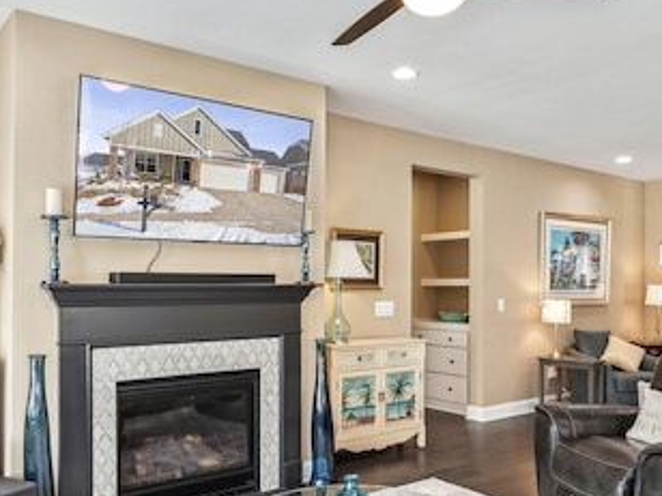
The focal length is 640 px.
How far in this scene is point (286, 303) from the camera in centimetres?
421

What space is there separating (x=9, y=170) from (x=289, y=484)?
2.50 m

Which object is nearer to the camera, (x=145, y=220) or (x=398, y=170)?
(x=145, y=220)

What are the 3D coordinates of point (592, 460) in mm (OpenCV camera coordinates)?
(1248, 1021, 2974)

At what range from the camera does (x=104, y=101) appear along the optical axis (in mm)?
3599

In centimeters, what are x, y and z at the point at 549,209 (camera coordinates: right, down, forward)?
(236, -40, 700)

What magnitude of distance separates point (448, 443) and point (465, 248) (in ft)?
8.57

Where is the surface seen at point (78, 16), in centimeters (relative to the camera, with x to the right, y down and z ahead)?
(-132, -119, 348)

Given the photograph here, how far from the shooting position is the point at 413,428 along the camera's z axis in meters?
5.05

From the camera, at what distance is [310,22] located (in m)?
3.53

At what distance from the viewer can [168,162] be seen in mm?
3787

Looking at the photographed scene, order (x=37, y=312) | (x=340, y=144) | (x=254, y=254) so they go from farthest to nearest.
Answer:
(x=340, y=144) → (x=254, y=254) → (x=37, y=312)

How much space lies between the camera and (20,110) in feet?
11.1

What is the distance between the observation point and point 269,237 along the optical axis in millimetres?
4211

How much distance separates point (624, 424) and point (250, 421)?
2209mm

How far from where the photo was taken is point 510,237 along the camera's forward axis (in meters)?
6.59

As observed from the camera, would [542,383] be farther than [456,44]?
Yes

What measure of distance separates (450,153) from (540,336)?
7.43ft

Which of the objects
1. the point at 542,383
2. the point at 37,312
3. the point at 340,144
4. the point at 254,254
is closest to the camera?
the point at 37,312

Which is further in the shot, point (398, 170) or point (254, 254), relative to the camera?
point (398, 170)

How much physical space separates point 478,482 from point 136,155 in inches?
118

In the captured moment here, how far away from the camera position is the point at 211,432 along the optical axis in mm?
3931

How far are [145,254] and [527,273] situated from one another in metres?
4.33
